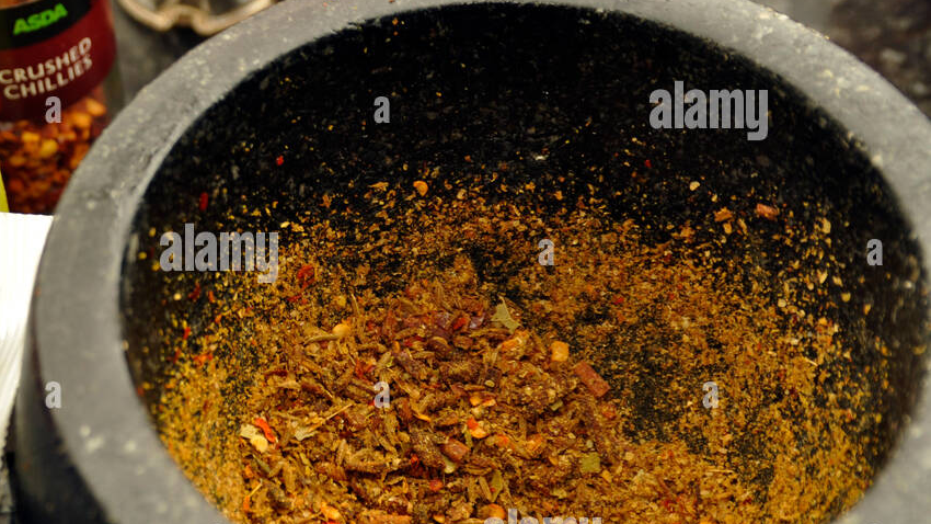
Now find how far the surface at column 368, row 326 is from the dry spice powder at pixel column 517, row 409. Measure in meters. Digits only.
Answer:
0.030
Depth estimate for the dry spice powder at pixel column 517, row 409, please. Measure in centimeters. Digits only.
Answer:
40.4
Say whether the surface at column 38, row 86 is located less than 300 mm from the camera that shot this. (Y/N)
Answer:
N
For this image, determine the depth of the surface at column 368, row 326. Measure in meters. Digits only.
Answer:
0.414
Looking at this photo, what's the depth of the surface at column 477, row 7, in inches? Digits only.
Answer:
14.9
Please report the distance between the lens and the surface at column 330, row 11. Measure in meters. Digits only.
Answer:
0.379
